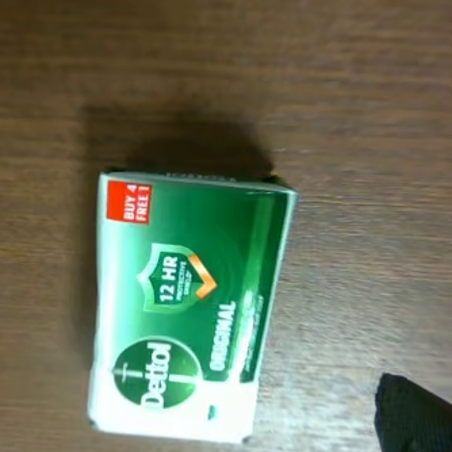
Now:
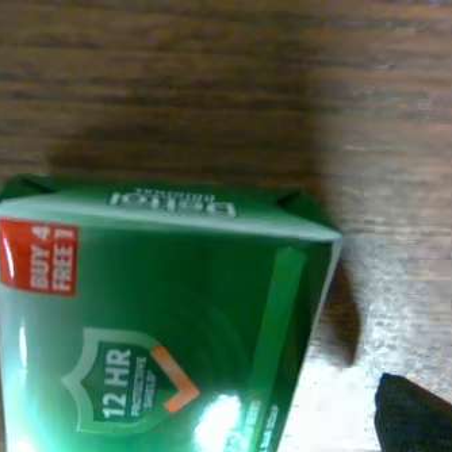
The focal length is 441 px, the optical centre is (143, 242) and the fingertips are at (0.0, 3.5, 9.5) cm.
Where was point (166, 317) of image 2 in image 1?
[198, 237]
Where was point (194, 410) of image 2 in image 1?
[213, 297]
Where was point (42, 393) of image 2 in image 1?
[124, 285]
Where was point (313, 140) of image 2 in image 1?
[272, 150]
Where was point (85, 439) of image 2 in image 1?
[148, 317]
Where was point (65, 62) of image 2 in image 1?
[137, 102]
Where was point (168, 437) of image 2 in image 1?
[197, 315]
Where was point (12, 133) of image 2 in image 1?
[103, 143]
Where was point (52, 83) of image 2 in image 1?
[129, 113]
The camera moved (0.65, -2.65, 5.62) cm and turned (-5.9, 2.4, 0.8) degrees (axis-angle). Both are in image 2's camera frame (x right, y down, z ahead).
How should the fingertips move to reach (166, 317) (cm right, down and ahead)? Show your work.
Same point in image 1: (198, 237)
Lens distortion: small
Corrected for the turn = (198, 237) rotated by (5.9, -2.4, -0.8) degrees = (179, 191)
Shift in y = 191 - 317 = -126 px
Pixels from centre = 191 - 242 = -51 px
Depth = (focal length · move down - pixels from centre · move ahead) / shift = (441 · (-2.65) - (-51) · 5.62) / (-126) = (-1168.65 - (-286.62)) / (-126) = -882.03 / (-126) = 7.0 cm
Right of the camera = (x - centre x) · depth / focal length = (166 - 143) · 7.0 / 441 = 0.4 cm
Down from the camera = (y - centre y) · depth / focal length = (317 - 242) · 7.0 / 441 = 1.2 cm
From the fingertips = (right, down, depth) - fingertips = (0.4, 1.2, 7.0) - (0.0, 3.5, 9.5) = (0.4, -2.3, -2.5) cm
Would the fingertips close on that exact spot? no
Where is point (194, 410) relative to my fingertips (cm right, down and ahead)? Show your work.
Same point in image 1: (213, 297)
Lens distortion: small
Corrected for the turn = (213, 297) rotated by (5.9, -2.4, -0.8) degrees = (194, 250)
Shift in y = 250 - 410 = -160 px
Pixels from centre = 250 - 242 = 8 px
Depth = (focal length · move down - pixels from centre · move ahead) / shift = (441 · (-2.65) - 8 · 5.62) / (-160) = (-1168.65 - 44.96) / (-160) = -1213.61 / (-160) = 7.6 cm
Right of the camera = (x - centre x) · depth / focal length = (194 - 143) · 7.6 / 441 = 0.9 cm
Down from the camera = (y - centre y) · depth / focal length = (410 - 242) · 7.6 / 441 = 2.9 cm
From the fingertips = (right, down, depth) - fingertips = (0.9, 2.9, 7.6) - (0.0, 3.5, 9.5) = (0.9, -0.6, -1.9) cm
Would the fingertips close on that exact spot? maybe
